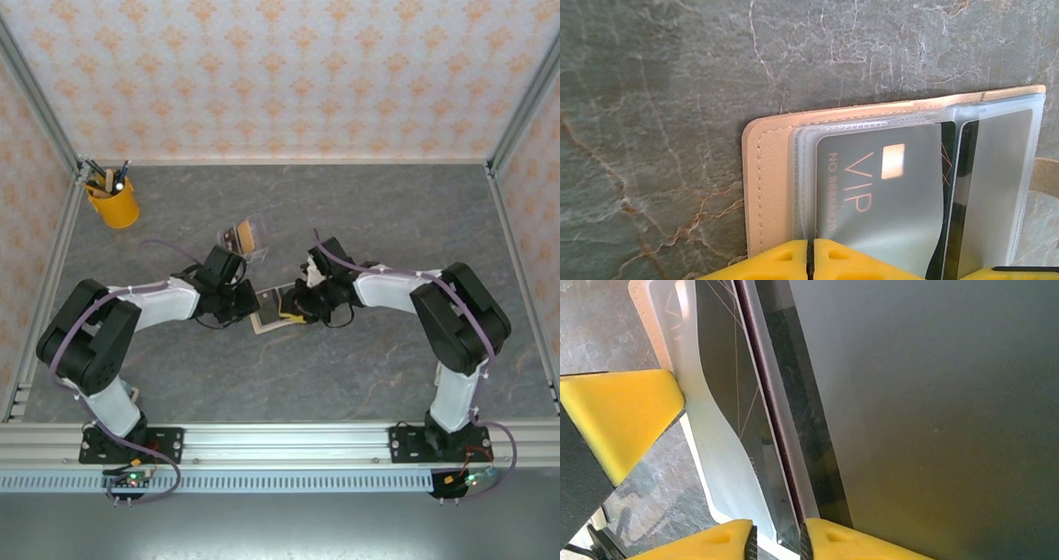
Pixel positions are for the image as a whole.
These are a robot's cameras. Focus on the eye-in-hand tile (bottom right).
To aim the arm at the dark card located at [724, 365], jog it 1.6 centimeters left and 3.5 centimeters up.
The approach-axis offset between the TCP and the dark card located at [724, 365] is 3.1 centimeters.
